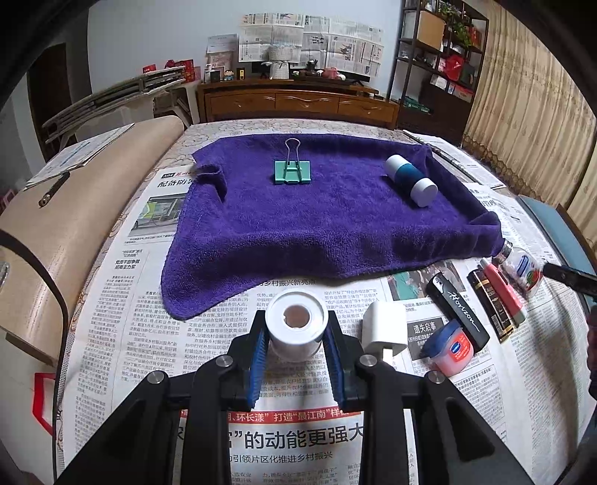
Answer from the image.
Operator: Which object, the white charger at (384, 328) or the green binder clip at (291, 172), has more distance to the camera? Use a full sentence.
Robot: Of the two, the white charger at (384, 328) and the green binder clip at (291, 172), the farther is the green binder clip.
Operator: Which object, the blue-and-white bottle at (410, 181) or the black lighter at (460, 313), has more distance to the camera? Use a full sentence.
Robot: Of the two, the blue-and-white bottle at (410, 181) and the black lighter at (460, 313), the farther is the blue-and-white bottle.
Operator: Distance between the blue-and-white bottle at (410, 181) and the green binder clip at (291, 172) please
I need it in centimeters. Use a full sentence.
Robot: The blue-and-white bottle at (410, 181) and the green binder clip at (291, 172) are 14.4 cm apart.
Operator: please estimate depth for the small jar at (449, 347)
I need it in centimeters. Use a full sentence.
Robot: The small jar at (449, 347) is at a depth of 12.3 cm.
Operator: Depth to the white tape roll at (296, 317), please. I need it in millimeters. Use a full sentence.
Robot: From the viewpoint of this photo, the white tape roll at (296, 317) is 107 mm away.
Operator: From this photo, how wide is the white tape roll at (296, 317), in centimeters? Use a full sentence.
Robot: The white tape roll at (296, 317) measures 2.6 cm across.
